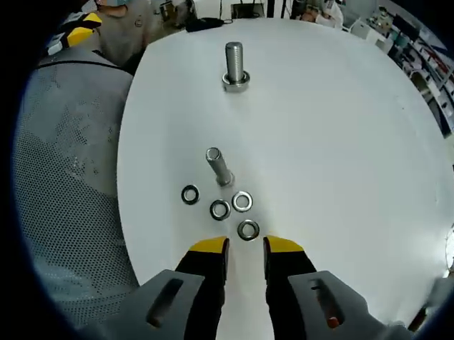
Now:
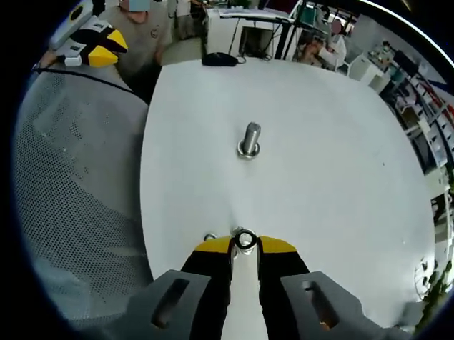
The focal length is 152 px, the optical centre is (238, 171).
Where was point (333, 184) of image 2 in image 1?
[353, 120]
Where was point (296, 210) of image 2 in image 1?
[312, 147]
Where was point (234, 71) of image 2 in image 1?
[220, 31]
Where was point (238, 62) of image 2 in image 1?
[224, 23]
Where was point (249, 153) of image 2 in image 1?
[237, 82]
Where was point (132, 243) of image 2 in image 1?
[113, 217]
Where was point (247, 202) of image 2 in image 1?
[241, 139]
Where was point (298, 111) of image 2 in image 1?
[295, 51]
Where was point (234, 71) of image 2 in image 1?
[221, 30]
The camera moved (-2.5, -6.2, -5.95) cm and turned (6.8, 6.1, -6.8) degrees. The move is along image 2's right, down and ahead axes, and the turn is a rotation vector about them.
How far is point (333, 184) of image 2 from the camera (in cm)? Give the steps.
Same point in image 1: (353, 120)
Lens distortion: too large to triangulate
Estimated depth ≈ 25.6 cm
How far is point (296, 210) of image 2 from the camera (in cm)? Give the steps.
Same point in image 1: (312, 147)
Lens distortion: too large to triangulate
Estimated depth ≈ 22.8 cm
